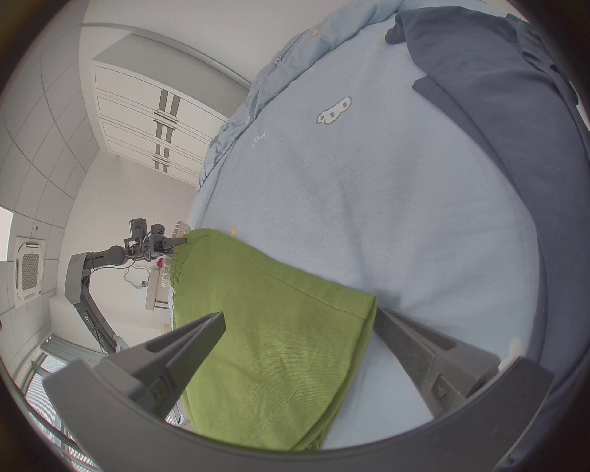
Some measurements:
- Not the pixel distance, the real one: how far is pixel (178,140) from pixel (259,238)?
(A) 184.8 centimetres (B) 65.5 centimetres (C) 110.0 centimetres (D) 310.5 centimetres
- A
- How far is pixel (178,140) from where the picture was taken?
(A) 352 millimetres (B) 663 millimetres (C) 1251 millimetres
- C
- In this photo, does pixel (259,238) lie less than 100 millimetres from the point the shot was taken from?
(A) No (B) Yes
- A
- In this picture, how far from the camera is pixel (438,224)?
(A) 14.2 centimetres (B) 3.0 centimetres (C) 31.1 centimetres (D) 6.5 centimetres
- D
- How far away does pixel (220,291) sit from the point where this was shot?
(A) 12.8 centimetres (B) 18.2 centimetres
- B
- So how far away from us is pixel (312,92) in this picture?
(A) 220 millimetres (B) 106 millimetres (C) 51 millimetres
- A
